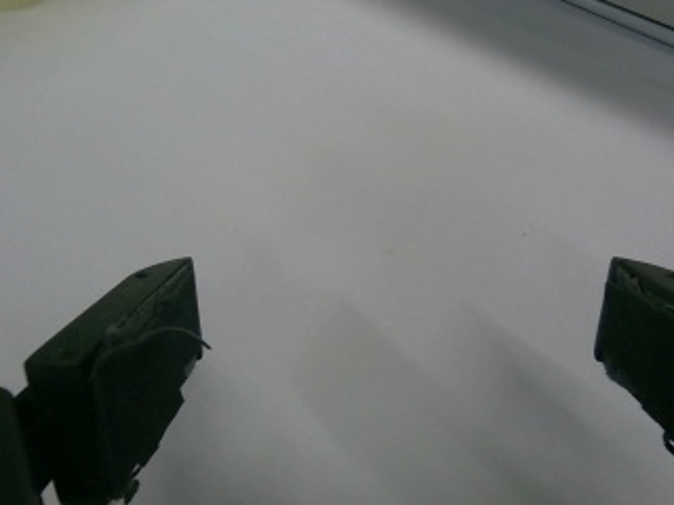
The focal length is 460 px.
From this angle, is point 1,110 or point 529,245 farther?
point 1,110

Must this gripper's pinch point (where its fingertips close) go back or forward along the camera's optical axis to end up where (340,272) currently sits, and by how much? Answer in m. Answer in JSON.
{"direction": "forward", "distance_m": 0.027}

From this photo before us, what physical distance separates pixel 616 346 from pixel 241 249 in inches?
4.12

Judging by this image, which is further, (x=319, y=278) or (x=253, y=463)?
(x=319, y=278)

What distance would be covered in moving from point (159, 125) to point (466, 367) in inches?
5.46

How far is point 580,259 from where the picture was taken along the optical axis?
0.133 m

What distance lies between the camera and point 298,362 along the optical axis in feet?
0.416

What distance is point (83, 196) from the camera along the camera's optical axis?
6.35 inches

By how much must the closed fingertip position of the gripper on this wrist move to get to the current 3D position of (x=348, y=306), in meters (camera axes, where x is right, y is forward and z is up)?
(-0.010, 0.021, -0.009)

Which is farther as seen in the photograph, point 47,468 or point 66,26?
point 66,26

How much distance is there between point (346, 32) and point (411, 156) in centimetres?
7.1

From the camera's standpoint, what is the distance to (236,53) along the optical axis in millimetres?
189

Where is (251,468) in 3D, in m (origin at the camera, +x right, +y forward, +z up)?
(-0.021, 0.115, -0.054)

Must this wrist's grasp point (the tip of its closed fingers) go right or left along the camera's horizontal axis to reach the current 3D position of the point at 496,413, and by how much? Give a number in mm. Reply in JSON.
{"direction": "right", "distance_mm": 27}

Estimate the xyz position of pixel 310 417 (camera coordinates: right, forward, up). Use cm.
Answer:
(-0.7, 12.0, -4.3)

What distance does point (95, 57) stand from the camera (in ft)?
0.644

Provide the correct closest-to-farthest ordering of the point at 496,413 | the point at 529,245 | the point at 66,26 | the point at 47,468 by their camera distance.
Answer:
the point at 47,468 < the point at 496,413 < the point at 529,245 < the point at 66,26

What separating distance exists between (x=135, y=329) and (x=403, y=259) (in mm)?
85

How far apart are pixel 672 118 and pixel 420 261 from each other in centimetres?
10.6

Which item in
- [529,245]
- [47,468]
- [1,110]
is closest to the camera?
[47,468]

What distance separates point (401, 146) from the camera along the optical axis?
15.9 centimetres

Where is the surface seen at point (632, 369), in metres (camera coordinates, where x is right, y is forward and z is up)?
(0.053, 0.079, -0.021)

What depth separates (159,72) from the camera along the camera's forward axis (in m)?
0.188

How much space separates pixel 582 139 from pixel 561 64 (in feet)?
0.124

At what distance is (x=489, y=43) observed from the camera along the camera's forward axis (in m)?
0.179

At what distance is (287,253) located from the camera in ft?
0.470

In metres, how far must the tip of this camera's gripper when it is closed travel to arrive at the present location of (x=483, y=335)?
0.034
